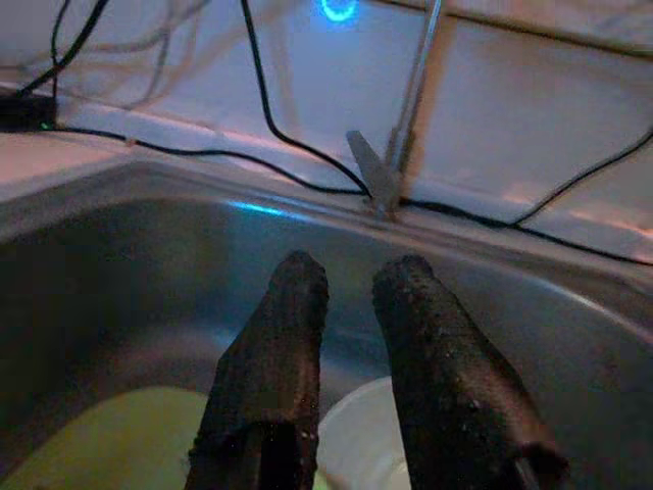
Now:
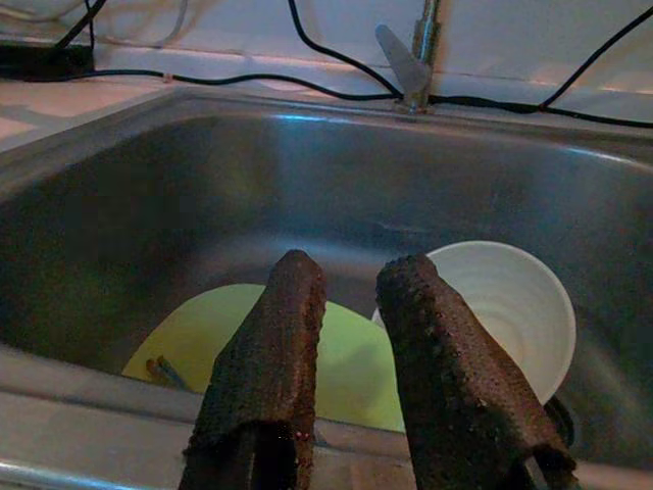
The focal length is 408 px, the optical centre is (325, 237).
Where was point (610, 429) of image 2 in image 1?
out of view
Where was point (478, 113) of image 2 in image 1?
[448, 223]
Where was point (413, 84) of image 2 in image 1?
[382, 190]
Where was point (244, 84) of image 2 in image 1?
[209, 158]
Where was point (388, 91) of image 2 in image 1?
[357, 187]
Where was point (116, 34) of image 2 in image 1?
[85, 89]
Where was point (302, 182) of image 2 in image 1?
[253, 274]
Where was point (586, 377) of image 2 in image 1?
out of view
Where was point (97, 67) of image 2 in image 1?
[56, 122]
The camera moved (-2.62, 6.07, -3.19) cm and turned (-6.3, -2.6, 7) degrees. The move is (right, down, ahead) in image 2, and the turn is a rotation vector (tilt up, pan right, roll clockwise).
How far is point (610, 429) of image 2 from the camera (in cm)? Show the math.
In image 1: out of view, so can't triangulate
Estimated depth: about 31.7 cm
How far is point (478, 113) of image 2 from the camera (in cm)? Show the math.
In image 1: (448, 223)
Lens distortion: small
Without the rotation = (448, 223) rotated by (6.3, 2.6, -7) degrees = (465, 161)
Disparity in y = 161 - 113 = 48 px
Pixels from centre = 161 - 237 = -76 px
Depth = (focal length * move down - pixels from centre * move ahead) / disparity = (408 * 6.07 - (-76) * (-3.19)) / 48 = (2476.56 - 242.44) / 48 = 2234.12 / 48 = 46.5 cm
